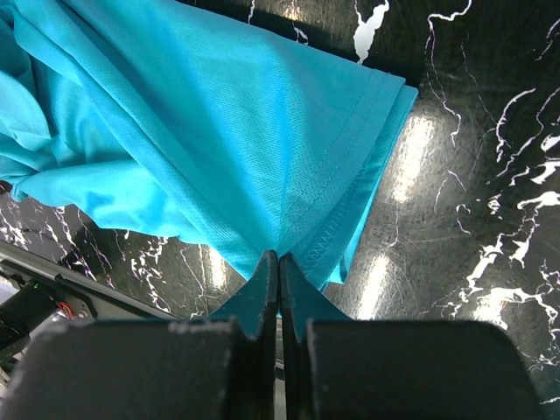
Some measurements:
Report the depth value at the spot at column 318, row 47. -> 19.5 centimetres
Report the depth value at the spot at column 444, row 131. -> 19.4 centimetres
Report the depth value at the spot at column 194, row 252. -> 35.4 centimetres
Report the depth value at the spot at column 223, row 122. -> 20.2 centimetres
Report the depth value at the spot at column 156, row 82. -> 21.5 centimetres
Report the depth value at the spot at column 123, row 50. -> 21.9 centimetres
